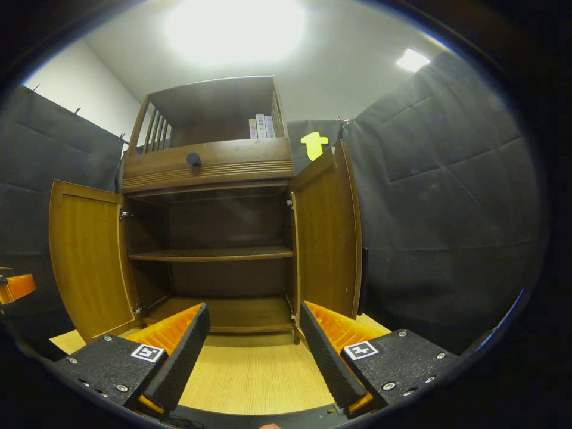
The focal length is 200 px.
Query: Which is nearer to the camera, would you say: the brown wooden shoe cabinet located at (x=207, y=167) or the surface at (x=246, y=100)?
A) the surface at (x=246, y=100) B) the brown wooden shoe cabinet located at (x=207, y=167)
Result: B
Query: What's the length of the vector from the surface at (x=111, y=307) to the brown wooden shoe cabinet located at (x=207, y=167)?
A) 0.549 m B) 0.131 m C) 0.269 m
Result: A
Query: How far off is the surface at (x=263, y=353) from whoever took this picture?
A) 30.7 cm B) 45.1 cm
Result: B
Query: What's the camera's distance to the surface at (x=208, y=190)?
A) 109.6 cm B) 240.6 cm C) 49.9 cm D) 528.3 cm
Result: C
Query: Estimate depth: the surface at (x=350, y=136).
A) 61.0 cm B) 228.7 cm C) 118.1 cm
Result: C
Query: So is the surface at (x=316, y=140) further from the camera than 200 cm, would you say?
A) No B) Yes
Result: A
